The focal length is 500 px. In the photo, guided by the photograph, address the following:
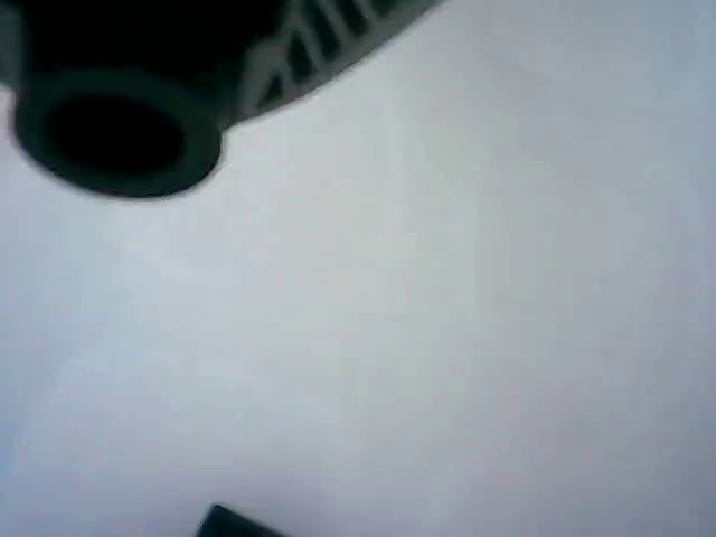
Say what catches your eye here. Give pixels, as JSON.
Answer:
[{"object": "black tubular sleeve", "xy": [112, 134]}]

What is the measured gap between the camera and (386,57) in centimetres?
18.9

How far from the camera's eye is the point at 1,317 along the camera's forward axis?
23.0 centimetres
